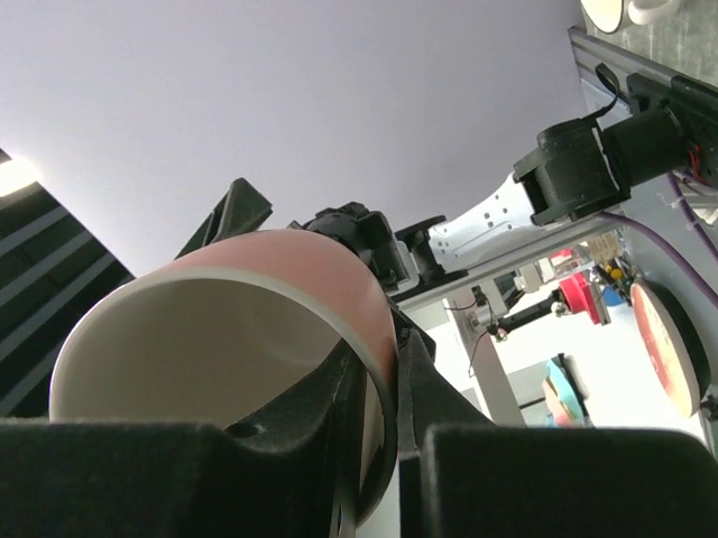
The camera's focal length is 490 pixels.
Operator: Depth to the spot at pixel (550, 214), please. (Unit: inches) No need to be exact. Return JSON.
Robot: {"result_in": 17}
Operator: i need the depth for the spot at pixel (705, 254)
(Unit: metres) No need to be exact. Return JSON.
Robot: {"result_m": 0.49}
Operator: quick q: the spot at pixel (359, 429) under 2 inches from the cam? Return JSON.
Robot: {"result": false}
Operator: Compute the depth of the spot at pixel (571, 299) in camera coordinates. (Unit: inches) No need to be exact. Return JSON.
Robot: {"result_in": 54}
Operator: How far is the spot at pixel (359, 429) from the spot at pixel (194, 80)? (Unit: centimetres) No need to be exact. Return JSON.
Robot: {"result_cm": 72}
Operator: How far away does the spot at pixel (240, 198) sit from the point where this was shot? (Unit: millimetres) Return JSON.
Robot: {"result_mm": 233}
